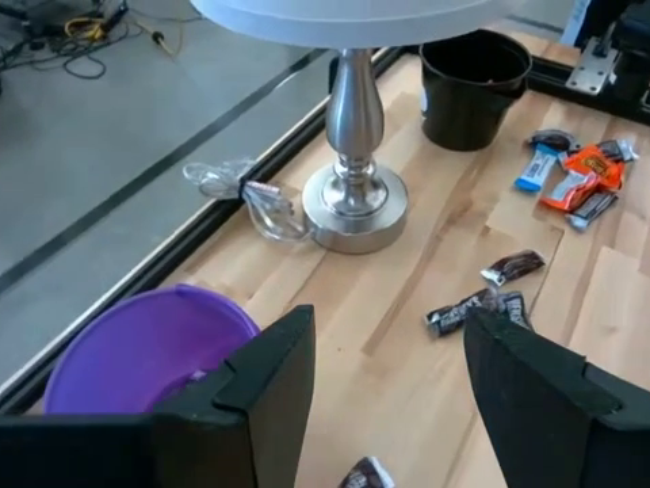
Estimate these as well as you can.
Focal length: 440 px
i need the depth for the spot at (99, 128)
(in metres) 2.14
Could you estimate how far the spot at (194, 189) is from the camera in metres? 1.83
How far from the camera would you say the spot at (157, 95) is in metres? 2.30
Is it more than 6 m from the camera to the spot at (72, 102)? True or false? false
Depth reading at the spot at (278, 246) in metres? 0.52
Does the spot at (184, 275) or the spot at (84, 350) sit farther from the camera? spot at (184, 275)
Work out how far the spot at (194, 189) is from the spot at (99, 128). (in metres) 0.69
